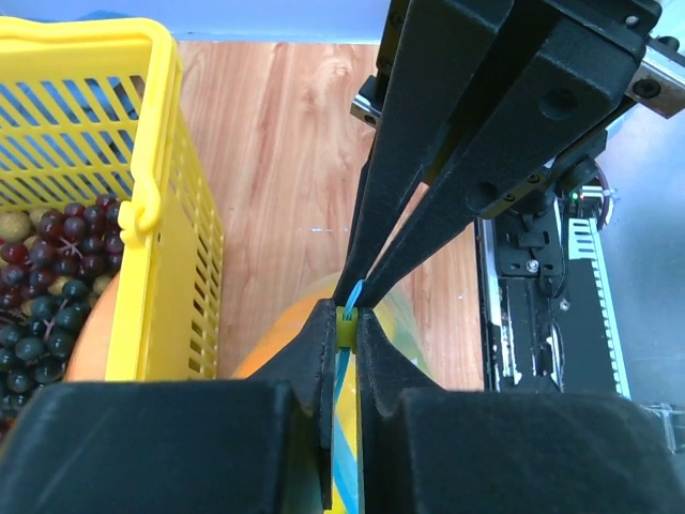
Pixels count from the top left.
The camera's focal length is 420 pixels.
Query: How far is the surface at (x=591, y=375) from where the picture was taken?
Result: Approx. 41.0 centimetres.
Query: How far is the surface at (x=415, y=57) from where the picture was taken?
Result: Approx. 10.2 centimetres.
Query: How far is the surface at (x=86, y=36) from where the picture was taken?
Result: Approx. 26.6 centimetres.
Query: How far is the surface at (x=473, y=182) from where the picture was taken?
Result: Approx. 11.9 centimetres.
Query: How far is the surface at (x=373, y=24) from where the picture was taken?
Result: Approx. 60.6 centimetres.
